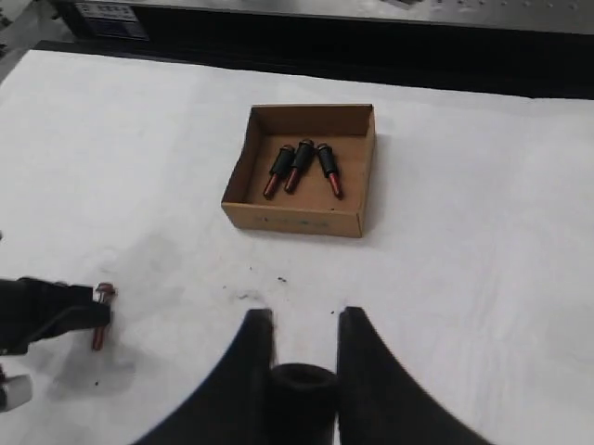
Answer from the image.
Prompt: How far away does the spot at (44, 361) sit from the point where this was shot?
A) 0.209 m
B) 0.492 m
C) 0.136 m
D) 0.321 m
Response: B

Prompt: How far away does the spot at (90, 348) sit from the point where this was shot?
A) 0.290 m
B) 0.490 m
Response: B

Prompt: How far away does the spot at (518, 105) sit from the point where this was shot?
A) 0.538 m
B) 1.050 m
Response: A

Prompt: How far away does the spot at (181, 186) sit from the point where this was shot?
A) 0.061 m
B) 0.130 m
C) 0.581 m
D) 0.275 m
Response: C

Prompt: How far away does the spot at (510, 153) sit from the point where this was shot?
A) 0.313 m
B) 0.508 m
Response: B

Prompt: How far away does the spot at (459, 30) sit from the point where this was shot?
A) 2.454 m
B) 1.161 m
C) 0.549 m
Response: C

